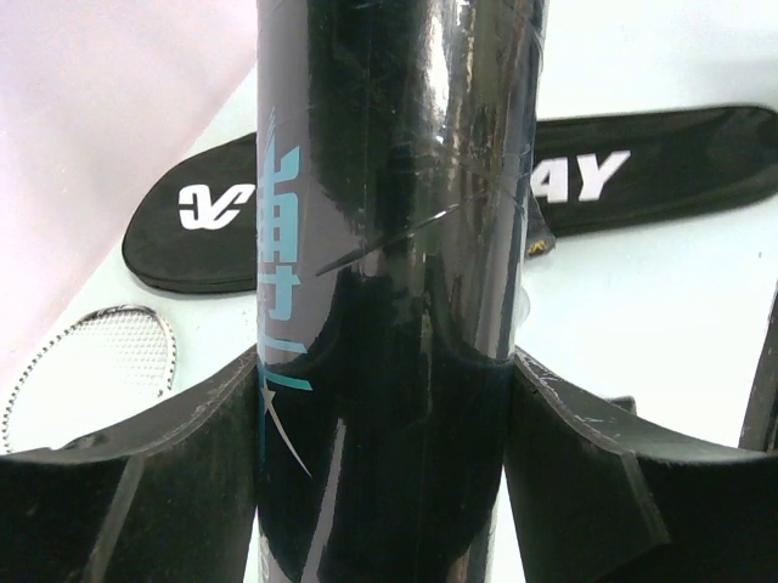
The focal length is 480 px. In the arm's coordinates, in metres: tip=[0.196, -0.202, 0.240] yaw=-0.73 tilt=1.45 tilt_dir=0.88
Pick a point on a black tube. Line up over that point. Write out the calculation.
Black tube: at (395, 136)
Going straight down, the gripper lands at: (387, 351)
Offset right in the image ≈ 0.027 m
Offset up in the image ≈ 0.010 m
Image right, in the arm's axes = (cos(yaw), sin(yaw)) = (cos(-0.73), sin(-0.73)) = (0.745, -0.667)
Image up, in the arm's axes = (-sin(yaw), cos(yaw)) = (0.667, 0.745)
Move = offset right × image right + offset up × image up = 0.027 × (0.745, -0.667) + 0.010 × (0.667, 0.745) = (0.027, -0.011) m
Goal = tip + move = (0.196, -0.202) + (0.027, -0.011) = (0.223, -0.213) m
Distance to move = √(0.027² + (-0.011)²) = 0.029 m
Already lined up (within 0.02 m)? 0.029 ≥ 0.02, so no
